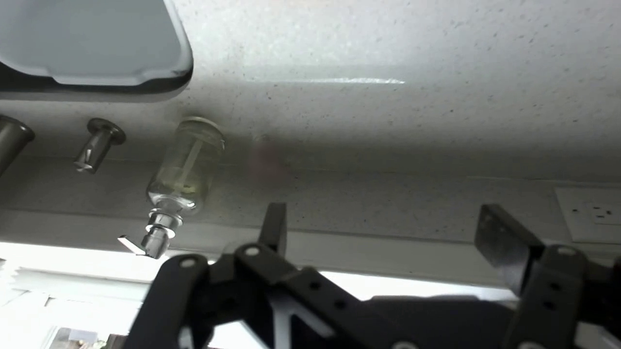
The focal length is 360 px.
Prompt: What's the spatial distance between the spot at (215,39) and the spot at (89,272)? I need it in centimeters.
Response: 41.0 centimeters.

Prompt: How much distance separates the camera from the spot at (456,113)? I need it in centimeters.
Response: 41.4 centimeters.

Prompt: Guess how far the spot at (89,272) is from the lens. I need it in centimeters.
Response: 54.1 centimeters.

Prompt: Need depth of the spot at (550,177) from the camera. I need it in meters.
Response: 0.480 meters.

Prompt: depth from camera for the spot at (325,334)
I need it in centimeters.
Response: 7.9 centimeters.

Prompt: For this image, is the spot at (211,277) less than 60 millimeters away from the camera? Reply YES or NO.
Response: NO.

